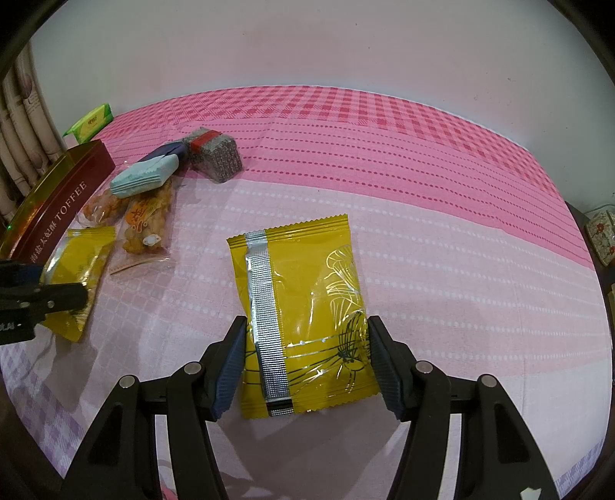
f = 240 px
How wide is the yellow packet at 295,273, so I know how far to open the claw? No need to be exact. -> 55 mm.
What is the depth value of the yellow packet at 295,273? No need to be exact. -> 117 mm.
